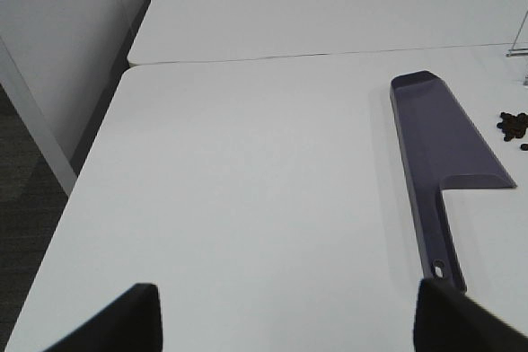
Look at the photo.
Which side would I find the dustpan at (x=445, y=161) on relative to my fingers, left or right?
right
